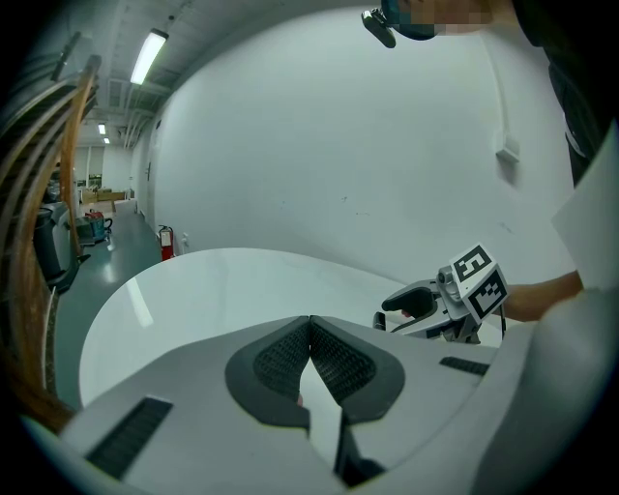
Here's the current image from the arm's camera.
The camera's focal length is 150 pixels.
Order point column 309, row 257 and point column 235, row 266 by distance to the camera: which is closest? Use a full sentence.
Answer:
Depth-wise, of point column 309, row 257 and point column 235, row 266, the nearer is point column 235, row 266.
Order point column 360, row 281 and point column 235, row 222 by distance to the camera: which is closest? Use a full sentence.
Answer:
Depth-wise, of point column 360, row 281 and point column 235, row 222, the nearer is point column 360, row 281.
Order point column 377, row 157 and point column 234, row 153 by distance to the camera: which is closest? Use a full sentence.
Answer:
Depth-wise, of point column 377, row 157 and point column 234, row 153, the nearer is point column 377, row 157.
